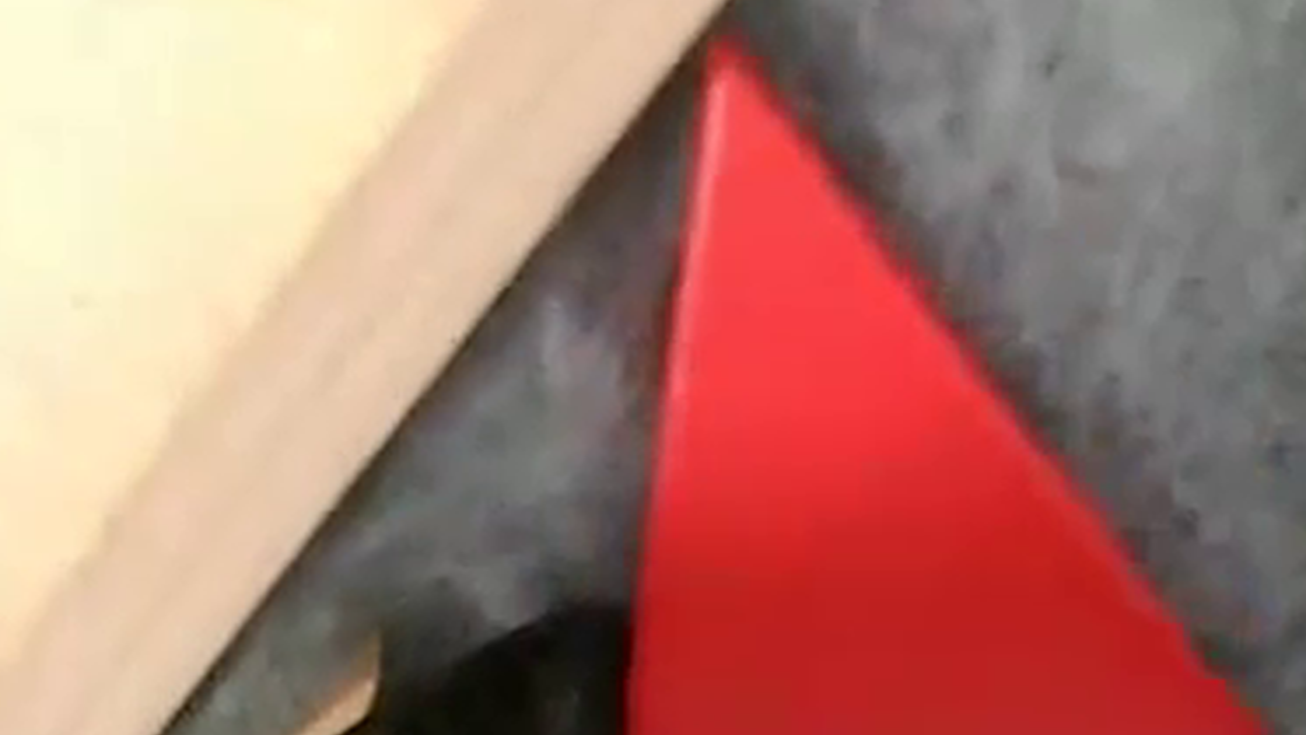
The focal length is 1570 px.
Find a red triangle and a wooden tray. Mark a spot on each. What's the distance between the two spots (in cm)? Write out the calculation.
Red triangle: at (908, 575), depth ≈ 10.4 cm
Wooden tray: at (453, 243), depth ≈ 9.4 cm
Offset in the image plane ≈ 3.5 cm
Depth offset = 10.4 - 9.4 = 1.0 cm
Distance = sqrt(offset in the image plane^2 + depth offset^2) = sqrt(3.5^2 + 1.0^2) = 3.6 cm
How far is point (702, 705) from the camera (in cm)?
10.8
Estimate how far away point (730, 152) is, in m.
0.093
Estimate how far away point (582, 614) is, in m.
0.111
